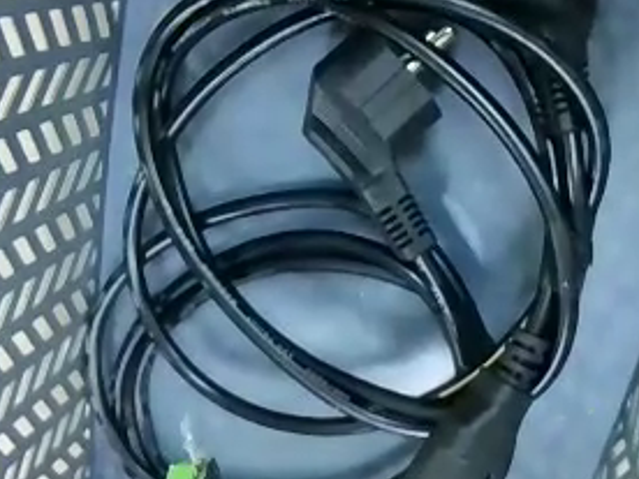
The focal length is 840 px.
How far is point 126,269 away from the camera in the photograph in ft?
0.985

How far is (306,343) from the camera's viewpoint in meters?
0.306

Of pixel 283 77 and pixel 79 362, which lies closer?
pixel 283 77

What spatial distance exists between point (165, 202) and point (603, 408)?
0.550 feet

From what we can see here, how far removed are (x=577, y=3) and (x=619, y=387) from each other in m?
0.135

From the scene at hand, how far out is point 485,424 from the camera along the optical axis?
9.62 inches

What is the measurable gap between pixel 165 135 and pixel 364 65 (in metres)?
0.075

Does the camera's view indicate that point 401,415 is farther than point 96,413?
No

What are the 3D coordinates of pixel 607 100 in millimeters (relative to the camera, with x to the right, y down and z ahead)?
(90, -44, 250)

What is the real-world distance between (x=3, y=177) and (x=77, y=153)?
1.58 inches

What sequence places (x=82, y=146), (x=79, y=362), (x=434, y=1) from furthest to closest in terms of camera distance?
(x=79, y=362) → (x=82, y=146) → (x=434, y=1)

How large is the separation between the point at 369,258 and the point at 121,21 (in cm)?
11.8

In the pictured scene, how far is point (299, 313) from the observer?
0.991ft

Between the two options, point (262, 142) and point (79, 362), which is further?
point (79, 362)

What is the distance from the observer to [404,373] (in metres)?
0.301

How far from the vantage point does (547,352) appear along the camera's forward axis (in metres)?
0.244

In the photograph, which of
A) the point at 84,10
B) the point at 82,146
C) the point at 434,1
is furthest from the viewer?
the point at 82,146

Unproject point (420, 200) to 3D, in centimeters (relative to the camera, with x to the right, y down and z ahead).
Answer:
(3.3, -1.3, 27.7)

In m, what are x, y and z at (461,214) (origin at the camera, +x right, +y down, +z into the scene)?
(0.047, -0.009, 0.275)

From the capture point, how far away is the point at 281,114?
0.913ft

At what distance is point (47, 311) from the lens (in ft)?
0.931

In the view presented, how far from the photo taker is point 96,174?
29.3 centimetres
